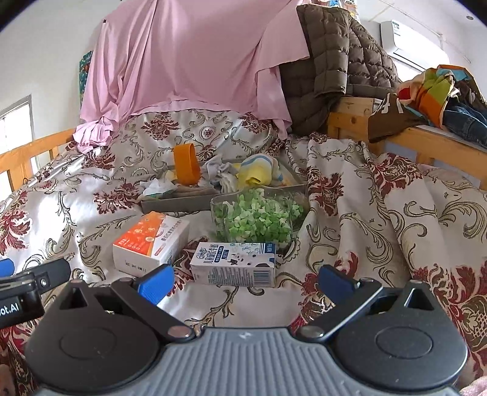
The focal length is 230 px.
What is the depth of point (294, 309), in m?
0.248
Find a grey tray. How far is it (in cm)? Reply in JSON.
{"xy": [170, 205], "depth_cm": 44.5}
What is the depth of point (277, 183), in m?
0.479
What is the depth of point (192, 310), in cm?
24.9
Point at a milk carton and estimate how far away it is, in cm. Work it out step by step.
Location: (234, 263)
Endpoints: (190, 264), (275, 265)
Apparent span = √((275 - 190)² + (265 - 264)²) = 85 px
True span ≈ 11.1 cm
Distance from the camera = focal length · true span / apparent span = 230 · 11.1 / 85 = 30.0 cm
